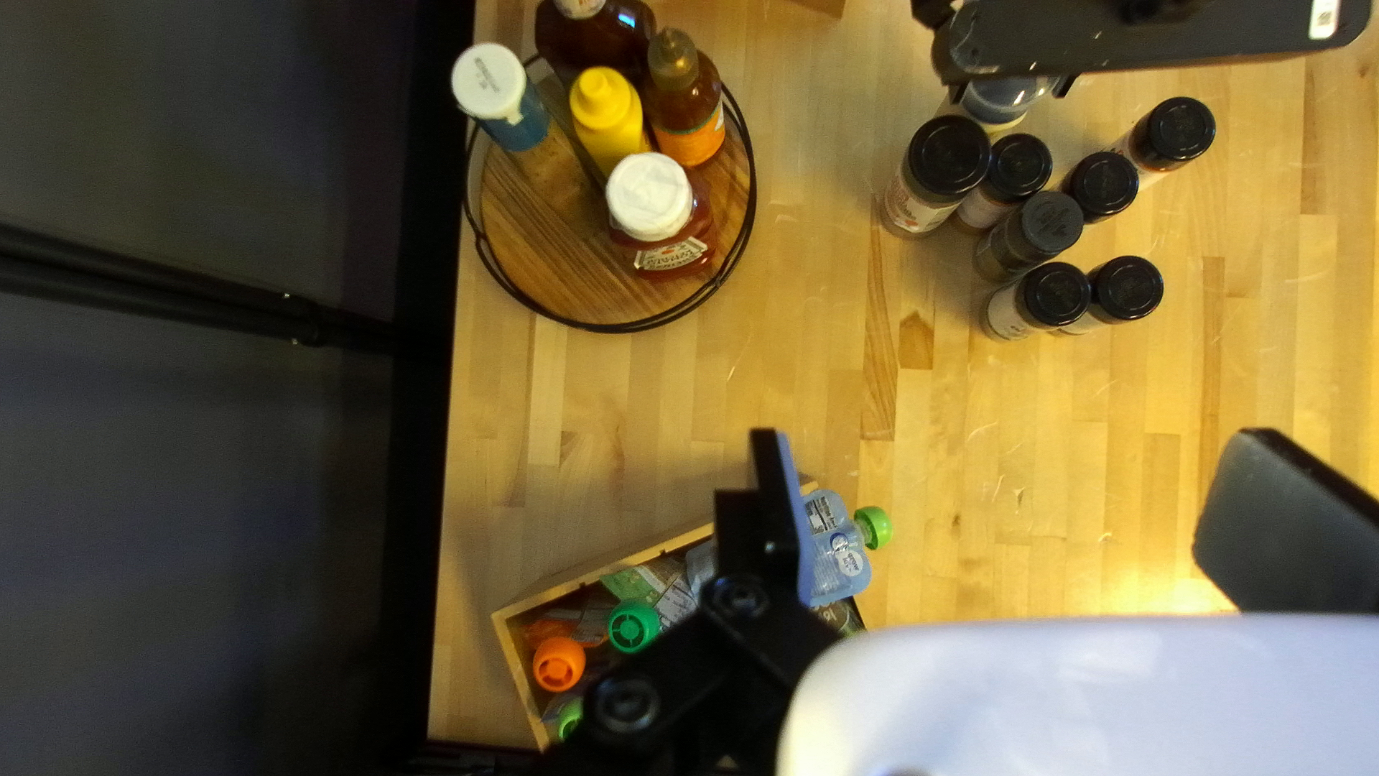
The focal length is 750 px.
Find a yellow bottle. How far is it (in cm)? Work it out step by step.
Pixel: (605, 103)
Opposite edges: (577, 134), (639, 97)
Size in pixels = sqrt((639 - 577)^2 + (134 - 97)^2) = 72 px
Actual size ≈ 4.8 cm
Distance from the camera = focal length * actual size / size in pixels = 750 * 4.8 / 72 = 50.0 cm
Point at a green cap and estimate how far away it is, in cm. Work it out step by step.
Pixel: (634, 621)
Opposite edges: (613, 644), (651, 606)
Size in pixels = sqrt((651 - 613)^2 + (644 - 606)^2) = 54 px
Actual size ≈ 3.3 cm
Distance from the camera = focal length * actual size / size in pixels = 750 * 3.3 / 54 = 45.8 cm
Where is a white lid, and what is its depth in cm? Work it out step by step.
Pixel: (648, 182)
Opposite edges: (641, 153), (658, 240)
Size in pixels = sqrt((658 - 641)^2 + (240 - 153)^2) = 89 px
Actual size ≈ 5.4 cm
Distance from the camera = focal length * actual size / size in pixels = 750 * 5.4 / 89 = 45.5 cm
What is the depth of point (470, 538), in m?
0.657
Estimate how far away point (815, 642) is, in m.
0.097
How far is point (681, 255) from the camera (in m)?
0.561
